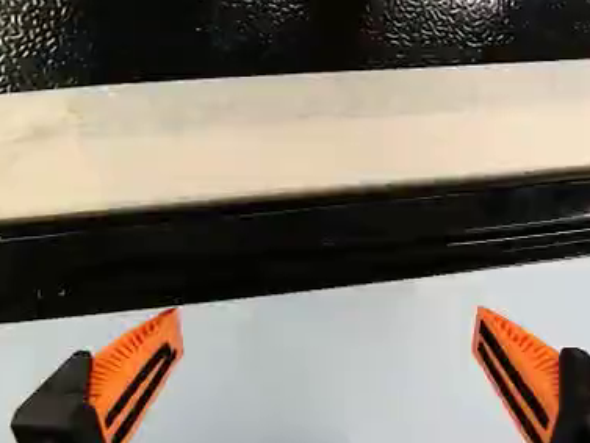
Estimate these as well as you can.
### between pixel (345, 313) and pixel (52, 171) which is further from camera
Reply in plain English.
Between pixel (345, 313) and pixel (52, 171), the one lying at greater depth is pixel (345, 313).

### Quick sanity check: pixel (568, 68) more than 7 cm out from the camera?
yes

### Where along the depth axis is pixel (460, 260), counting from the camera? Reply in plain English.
The camera sees pixel (460, 260) at a depth of 16.3 cm.

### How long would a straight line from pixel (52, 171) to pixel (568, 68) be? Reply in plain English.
In the real scene, pixel (52, 171) and pixel (568, 68) are separated by 22.4 cm, point to point.

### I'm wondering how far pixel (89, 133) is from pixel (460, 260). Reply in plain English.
The 3D distance between pixel (460, 260) and pixel (89, 133) comes to 16.4 cm.

